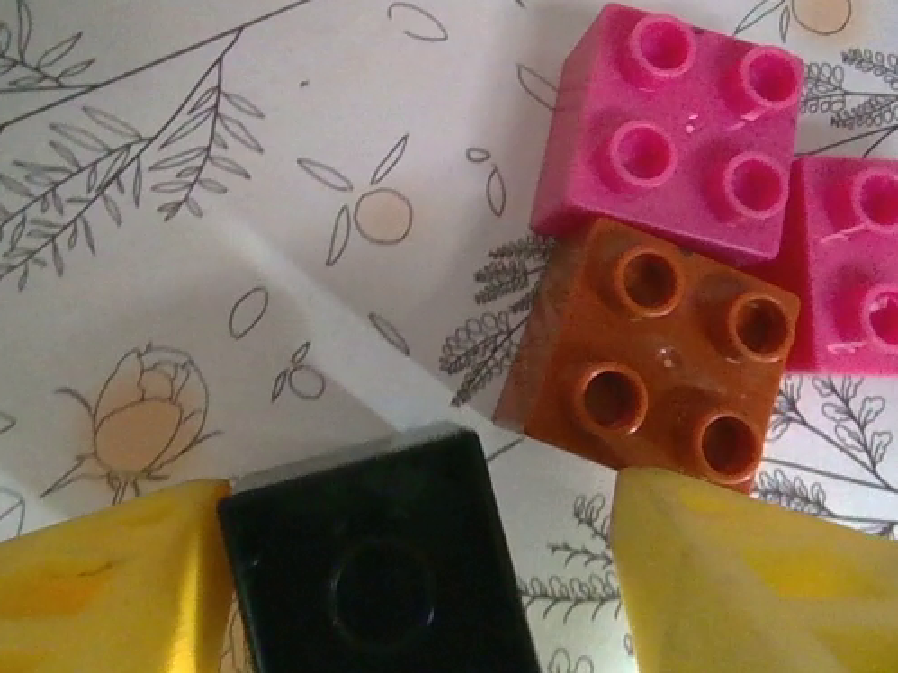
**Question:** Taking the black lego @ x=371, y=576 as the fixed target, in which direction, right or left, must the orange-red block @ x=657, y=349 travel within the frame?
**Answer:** left

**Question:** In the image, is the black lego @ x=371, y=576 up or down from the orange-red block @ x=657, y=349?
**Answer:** down

